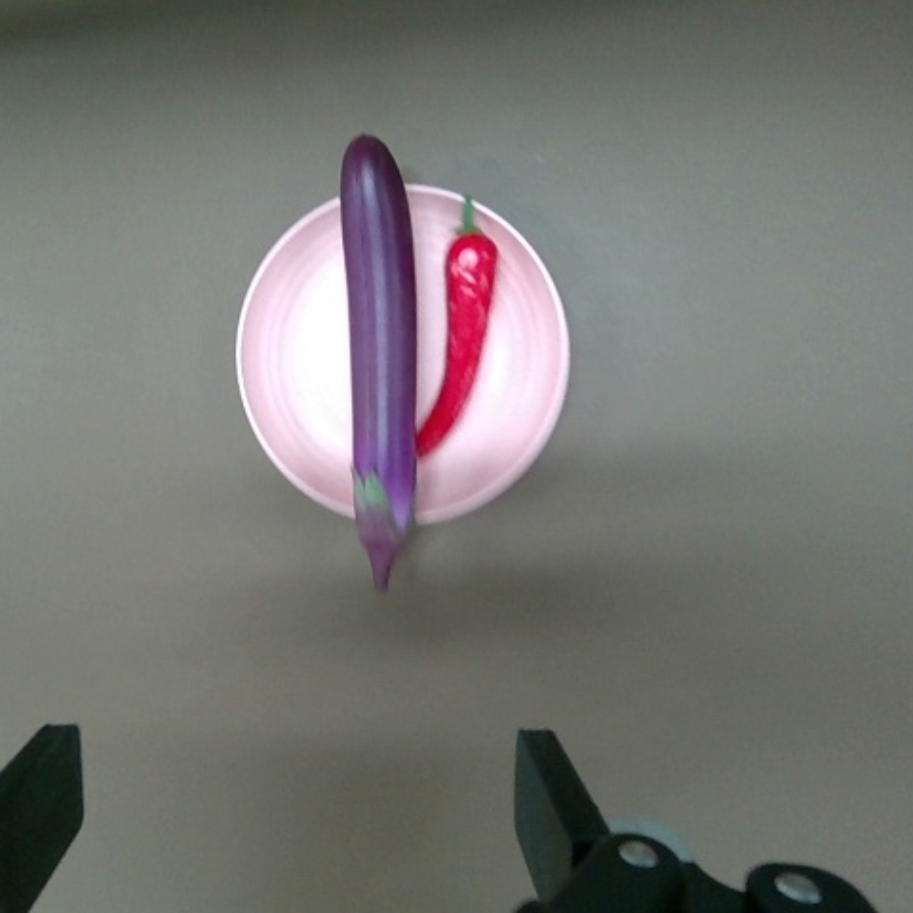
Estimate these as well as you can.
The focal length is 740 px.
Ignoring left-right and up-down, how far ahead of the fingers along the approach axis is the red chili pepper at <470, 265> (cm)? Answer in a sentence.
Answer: Looking down the gripper's axis, the fingertips are behind the red chili pepper at <470, 265> by 26.9 centimetres.
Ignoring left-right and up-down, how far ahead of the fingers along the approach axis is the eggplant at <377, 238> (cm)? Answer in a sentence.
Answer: Looking down the gripper's axis, the fingertips are behind the eggplant at <377, 238> by 23.6 centimetres.
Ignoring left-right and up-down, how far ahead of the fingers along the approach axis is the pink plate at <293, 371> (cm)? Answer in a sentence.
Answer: Looking down the gripper's axis, the fingertips are behind the pink plate at <293, 371> by 30.7 centimetres.
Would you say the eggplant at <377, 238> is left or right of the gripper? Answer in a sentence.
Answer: The lateral correction needed for the eggplant at <377, 238> is to the right.
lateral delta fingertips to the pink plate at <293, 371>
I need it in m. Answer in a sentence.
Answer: For the fingers to line up with the pink plate at <293, 371>, the hand should shift 0.024 metres to the left.
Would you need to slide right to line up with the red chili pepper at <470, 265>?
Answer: Yes.
